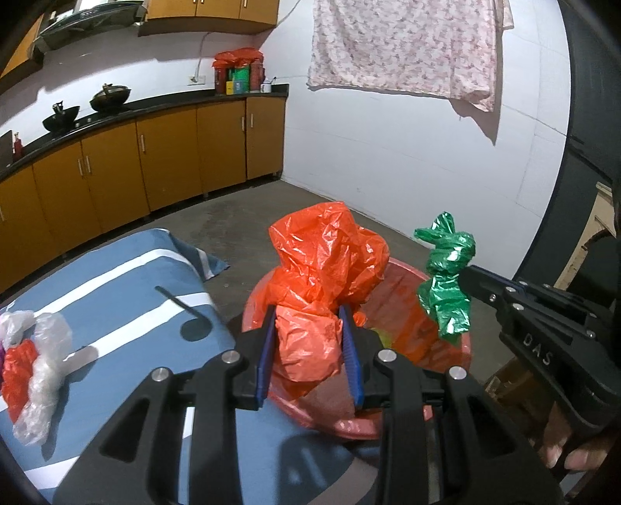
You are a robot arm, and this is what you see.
* **the red basin at (464,349) camera distance:** 21.6 centimetres
* **measured depth of the crumpled orange plastic bag at (326,267):** 11.4 centimetres
* **farther from viewpoint the blue striped mat at (116,295) vs the spot at (392,235):** The spot at (392,235)
